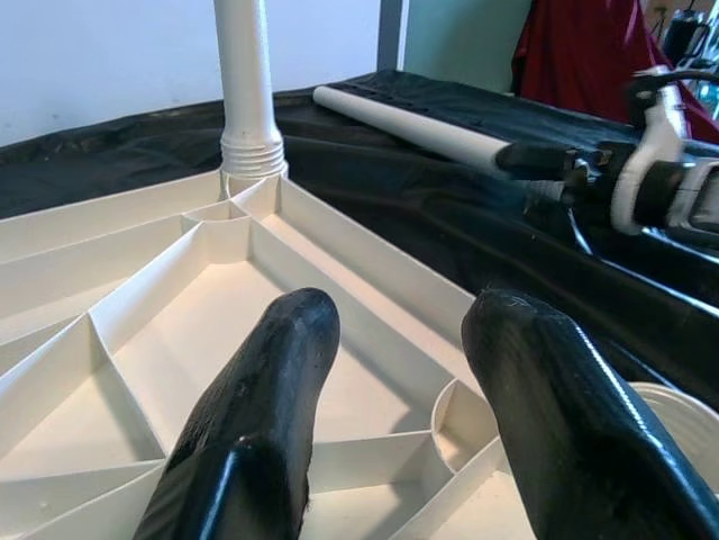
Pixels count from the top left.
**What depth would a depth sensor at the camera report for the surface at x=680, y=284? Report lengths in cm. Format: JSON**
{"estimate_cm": 31.3}

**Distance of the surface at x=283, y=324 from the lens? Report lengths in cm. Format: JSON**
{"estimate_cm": 7.8}

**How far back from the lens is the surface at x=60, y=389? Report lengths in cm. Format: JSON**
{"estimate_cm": 20.0}

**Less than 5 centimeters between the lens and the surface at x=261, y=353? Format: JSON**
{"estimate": false}

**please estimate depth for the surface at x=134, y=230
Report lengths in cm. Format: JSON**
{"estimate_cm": 27.4}

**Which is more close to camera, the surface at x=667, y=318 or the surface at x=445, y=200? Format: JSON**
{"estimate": "surface at x=667, y=318"}

